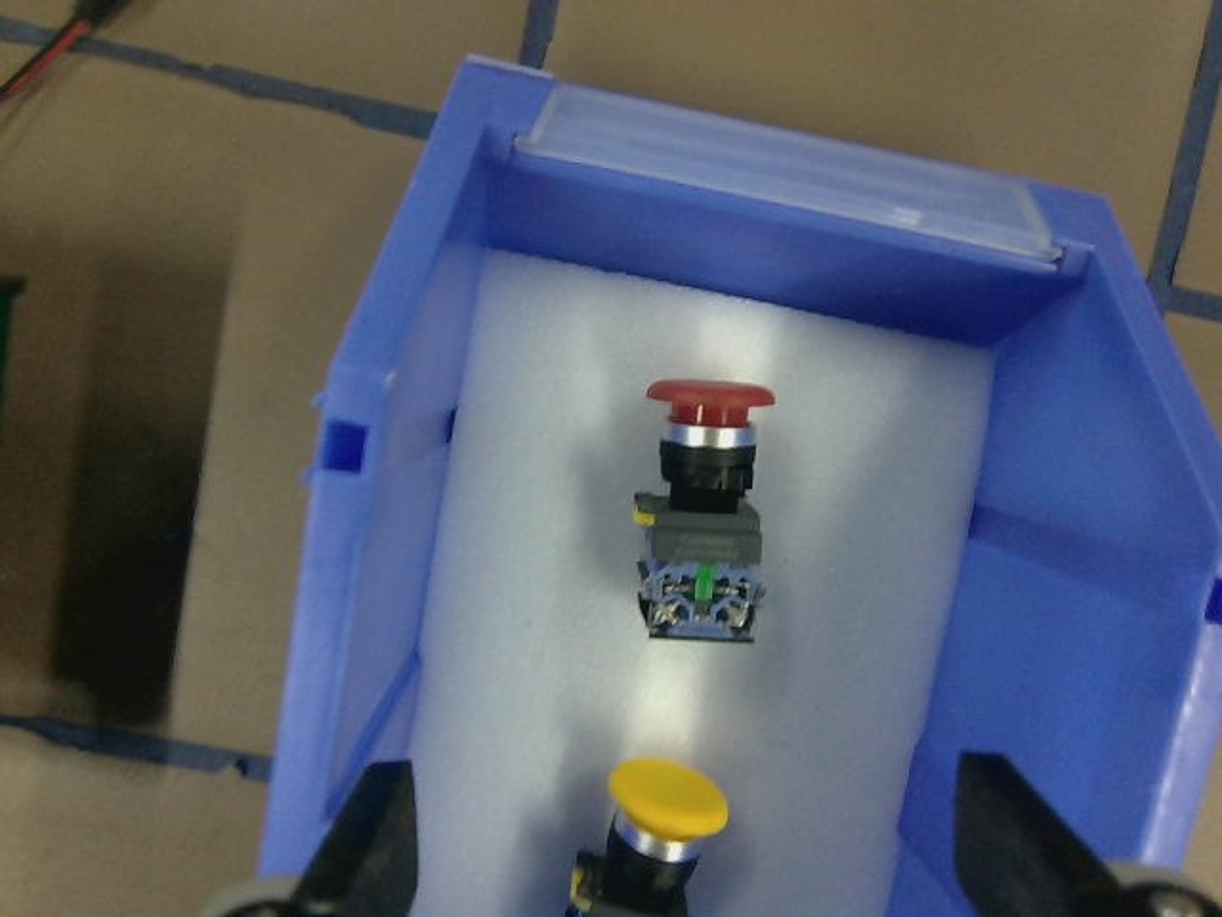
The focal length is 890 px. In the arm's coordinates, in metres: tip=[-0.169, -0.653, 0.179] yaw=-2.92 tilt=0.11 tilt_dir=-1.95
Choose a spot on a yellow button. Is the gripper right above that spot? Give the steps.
Yellow button: at (663, 797)
Spot straight below the gripper: (627, 622)
Gap right in the picture ≈ 0.009 m
Gap up in the picture ≈ -0.050 m
Picture right, in the arm's axes = (cos(yaw), sin(yaw)) = (cos(-2.92), sin(-2.92)) = (-0.976, -0.220)
Picture up, in the arm's axes = (-sin(yaw), cos(yaw)) = (0.220, -0.976)
Move = gap right · picture right + gap up · picture up = 0.009 · (-0.976, -0.220) + (-0.050) · (0.220, -0.976) = (-0.020, 0.047) m
Target = tip + move = (-0.169, -0.653) + (-0.020, 0.047) = (-0.189, -0.606) m
Length of the move = √((-0.020)² + 0.047²) = 0.051 m
Lined up (within 0.02 m)? 0.051 ≥ 0.02, so no
